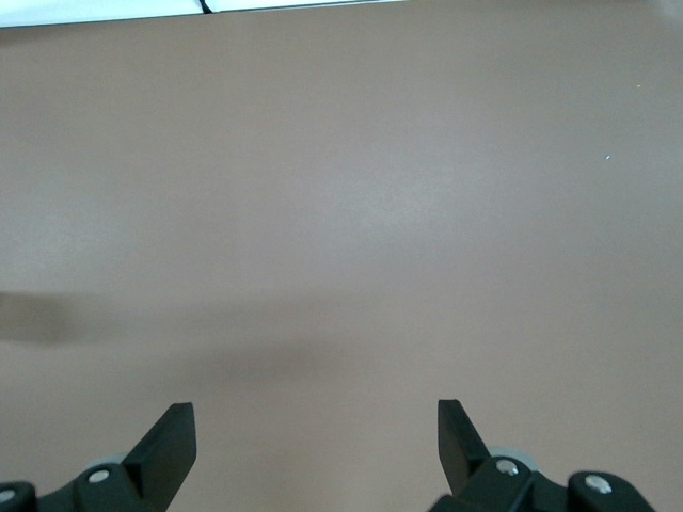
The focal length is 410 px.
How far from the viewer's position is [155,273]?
25.18 inches

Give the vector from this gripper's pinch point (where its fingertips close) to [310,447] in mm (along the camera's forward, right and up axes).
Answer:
(492, -43, -243)

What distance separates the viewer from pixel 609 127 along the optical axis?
63.6cm

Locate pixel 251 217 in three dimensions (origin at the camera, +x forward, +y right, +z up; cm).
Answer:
(63.8, -14.3, 6.3)

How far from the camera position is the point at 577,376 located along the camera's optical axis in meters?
0.655

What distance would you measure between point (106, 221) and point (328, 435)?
1.586 ft

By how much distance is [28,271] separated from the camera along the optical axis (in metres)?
0.637

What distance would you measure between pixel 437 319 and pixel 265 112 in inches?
16.40

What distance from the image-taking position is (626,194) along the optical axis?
0.641m

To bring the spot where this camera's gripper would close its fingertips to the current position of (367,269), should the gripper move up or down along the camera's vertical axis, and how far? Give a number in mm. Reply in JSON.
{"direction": "up", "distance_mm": 42}

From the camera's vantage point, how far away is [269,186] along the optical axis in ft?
2.087

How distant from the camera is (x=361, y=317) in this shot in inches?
25.47

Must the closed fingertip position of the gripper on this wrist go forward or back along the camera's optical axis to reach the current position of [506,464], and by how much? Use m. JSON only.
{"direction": "back", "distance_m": 0.059}

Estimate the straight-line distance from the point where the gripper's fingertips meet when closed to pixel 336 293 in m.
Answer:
0.481

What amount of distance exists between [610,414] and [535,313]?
0.209 meters

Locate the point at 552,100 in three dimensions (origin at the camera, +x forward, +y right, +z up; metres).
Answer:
(0.634, 0.322, 0.243)

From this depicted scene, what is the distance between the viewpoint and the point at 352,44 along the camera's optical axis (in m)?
0.628

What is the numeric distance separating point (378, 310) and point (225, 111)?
387 millimetres

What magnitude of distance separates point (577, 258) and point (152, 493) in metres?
0.680

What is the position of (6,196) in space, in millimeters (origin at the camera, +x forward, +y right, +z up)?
(631, -520, 94)

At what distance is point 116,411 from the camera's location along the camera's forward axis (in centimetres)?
64.8

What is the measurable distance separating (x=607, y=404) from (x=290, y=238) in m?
0.573
